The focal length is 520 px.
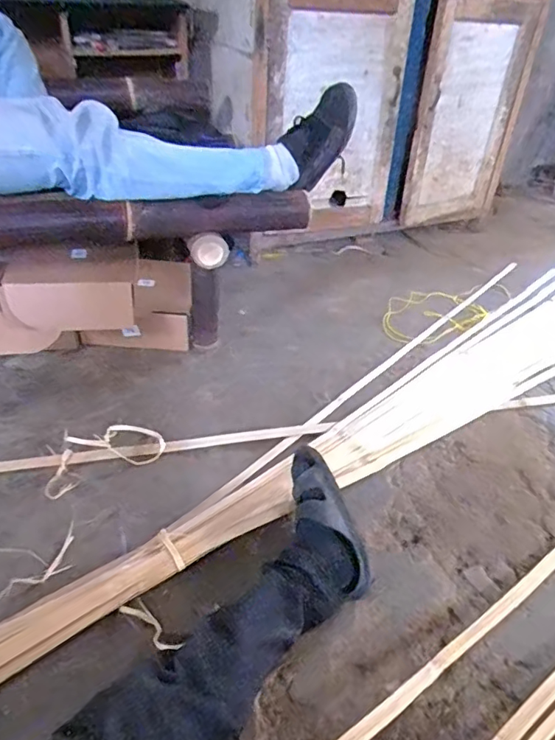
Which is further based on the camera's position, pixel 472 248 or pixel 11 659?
pixel 472 248

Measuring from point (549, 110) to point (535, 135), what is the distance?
10.4cm

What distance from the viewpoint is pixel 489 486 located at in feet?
3.180

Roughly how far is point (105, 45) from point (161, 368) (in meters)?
0.813

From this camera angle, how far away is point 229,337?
1.297 m

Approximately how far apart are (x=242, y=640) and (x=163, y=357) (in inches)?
29.60

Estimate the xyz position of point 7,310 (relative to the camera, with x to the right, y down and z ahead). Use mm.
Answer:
(-587, -129, 1147)

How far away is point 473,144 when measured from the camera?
1625 mm

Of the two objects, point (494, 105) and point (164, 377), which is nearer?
point (164, 377)

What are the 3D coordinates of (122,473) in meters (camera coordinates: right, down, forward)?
(-0.285, 0.192, 0.968)

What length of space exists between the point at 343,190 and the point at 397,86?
12.14 inches

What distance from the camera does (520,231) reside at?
189.3cm

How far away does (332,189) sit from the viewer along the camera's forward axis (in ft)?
5.019

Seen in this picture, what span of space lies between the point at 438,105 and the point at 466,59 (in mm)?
130

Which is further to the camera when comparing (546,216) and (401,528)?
(546,216)

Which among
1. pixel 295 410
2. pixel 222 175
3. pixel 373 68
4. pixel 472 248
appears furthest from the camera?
pixel 472 248

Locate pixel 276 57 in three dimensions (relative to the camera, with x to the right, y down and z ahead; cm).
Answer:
(-0.1, -76.8, 127.2)

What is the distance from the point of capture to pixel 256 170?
1063 mm

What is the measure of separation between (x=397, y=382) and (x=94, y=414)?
676 millimetres

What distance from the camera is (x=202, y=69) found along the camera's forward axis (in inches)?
53.89

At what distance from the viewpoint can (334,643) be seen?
73.7cm

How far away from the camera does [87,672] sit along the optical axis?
2.282 feet

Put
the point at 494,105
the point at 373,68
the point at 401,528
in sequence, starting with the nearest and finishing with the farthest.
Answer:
the point at 401,528, the point at 373,68, the point at 494,105
